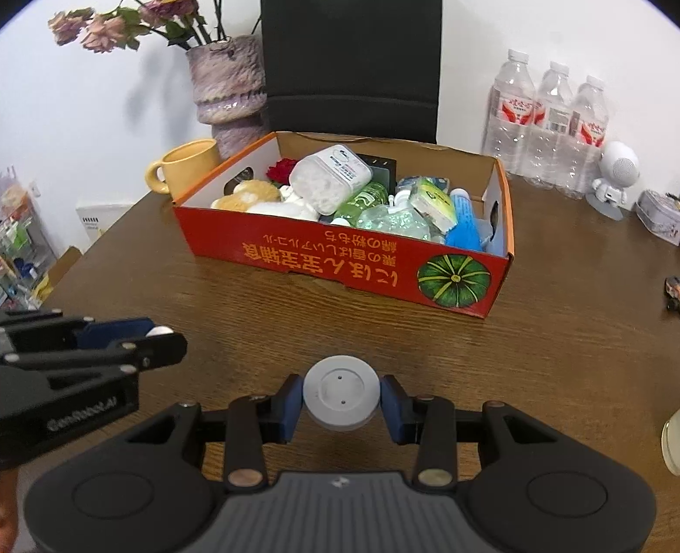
Looking at this photo, what's the depth of the red cardboard box at <337, 262>? Answer in m. Answer: Approx. 0.278 m.
Looking at this photo, what's the depth of the round grey-white disc at <341, 394>? Answer in m. Answer: Approx. 0.138 m.
Looking at this photo, what's the depth of pixel <435, 284>? Answer in m. Answer: Approx. 0.256 m.
Looking at this photo, what's the depth of pixel <383, 238>? Answer in m. Answer: Approx. 0.242 m.
Looking at this photo, what's the depth of pixel <595, 334>? Answer in m. Answer: Approx. 0.242 m.
Looking at this photo, what's the depth of pixel <429, 330>? Answer in m. Answer: Approx. 0.259 m.
Where along the depth axis is pixel <203, 281>, counting from the camera? Answer in m. Answer: Approx. 0.320 m.
